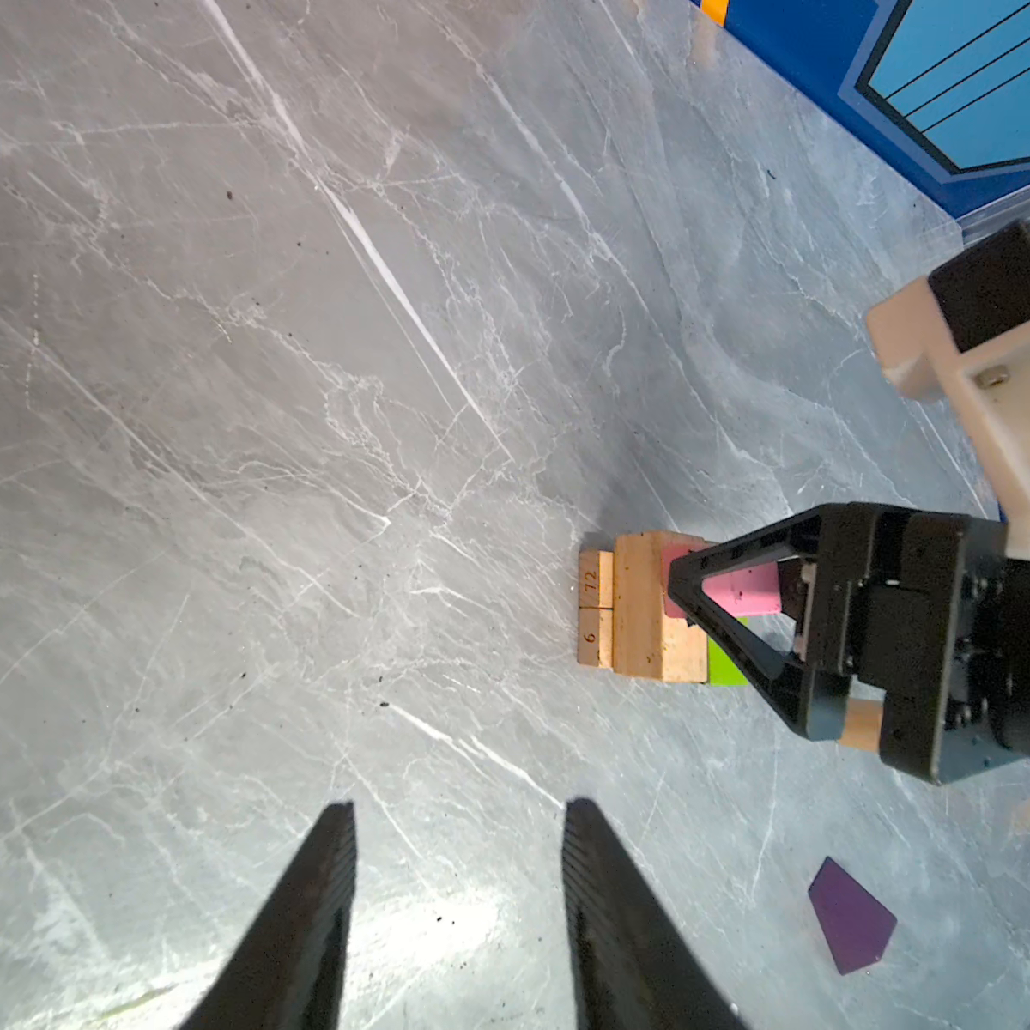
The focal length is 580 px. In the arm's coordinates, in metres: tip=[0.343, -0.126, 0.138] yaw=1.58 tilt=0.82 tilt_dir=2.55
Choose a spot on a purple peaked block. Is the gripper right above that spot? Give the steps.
Purple peaked block: at (857, 924)
Spot straight below the gripper: (266, 723)
Gap right in the picture ≈ 0.336 m
Gap up in the picture ≈ -0.130 m
Picture right, in the arm's axes = (cos(yaw), sin(yaw)) = (cos(1.58), sin(1.58)) = (-0.009, 1.000)
Picture up, in the arm's axes = (-sin(yaw), cos(yaw)) = (-1.000, -0.009)
Move = gap right · picture right + gap up · picture up = 0.336 · (-0.009, 1.000) + (-0.130) · (-1.000, -0.009) = (0.127, 0.337) m
Target = tip + move = (0.343, -0.126) + (0.127, 0.337) = (0.470, 0.211) m
Distance to move = √(0.127² + 0.337²) = 0.360 m
Lined up (within 0.02 m)? 0.360 ≥ 0.02, so no
